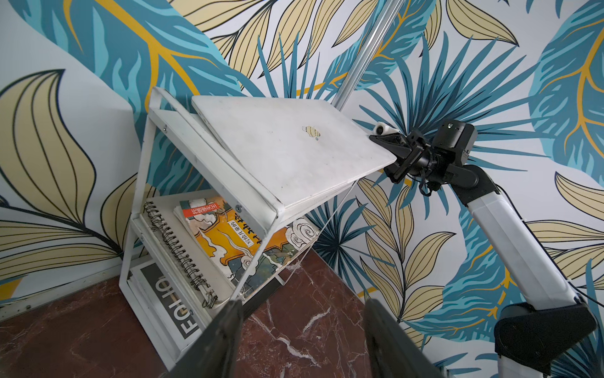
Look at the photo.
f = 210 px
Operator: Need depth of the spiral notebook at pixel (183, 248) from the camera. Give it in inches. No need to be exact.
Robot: ~12 in
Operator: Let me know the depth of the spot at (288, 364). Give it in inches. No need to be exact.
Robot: ~18 in
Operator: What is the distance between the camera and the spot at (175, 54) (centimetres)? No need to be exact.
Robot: ~31 cm
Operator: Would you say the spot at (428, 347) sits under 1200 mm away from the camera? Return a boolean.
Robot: true
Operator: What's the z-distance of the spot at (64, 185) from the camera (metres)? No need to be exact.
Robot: ~0.30 m
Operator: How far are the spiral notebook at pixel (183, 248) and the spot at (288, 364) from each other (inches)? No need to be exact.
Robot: ~13 in
